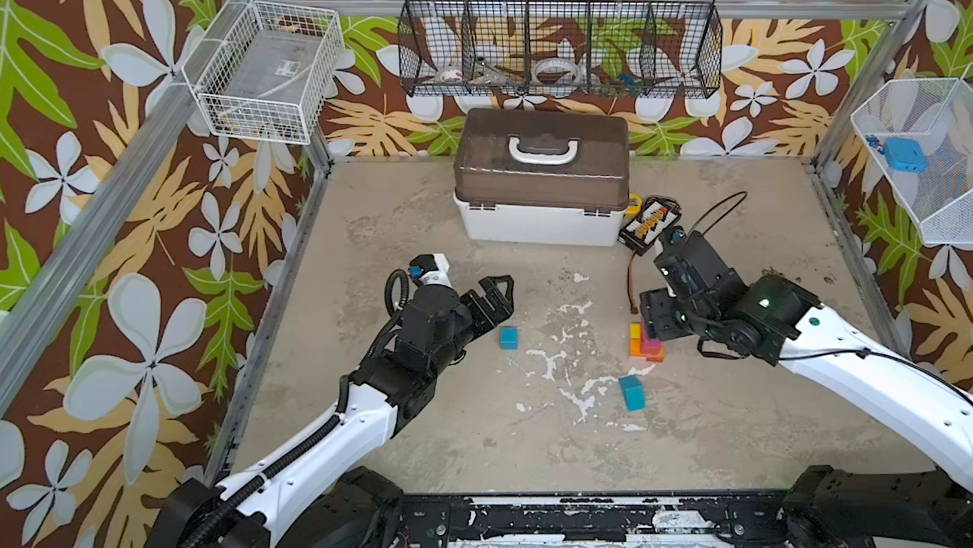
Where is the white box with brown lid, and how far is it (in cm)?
(520, 176), 90.8 cm
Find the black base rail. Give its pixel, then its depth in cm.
(695, 526), 76.5 cm
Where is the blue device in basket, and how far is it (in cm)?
(903, 154), 87.4 cm
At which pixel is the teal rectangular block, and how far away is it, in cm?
(633, 391), 87.7 cm
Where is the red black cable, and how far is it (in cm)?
(632, 256), 105.0 cm
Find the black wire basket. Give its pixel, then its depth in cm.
(468, 37), 98.0 cm
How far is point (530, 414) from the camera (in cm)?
86.5
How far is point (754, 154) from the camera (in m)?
1.261
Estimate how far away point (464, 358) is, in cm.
74.0
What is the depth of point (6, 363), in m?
0.488
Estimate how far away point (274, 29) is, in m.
0.954
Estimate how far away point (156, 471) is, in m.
0.728
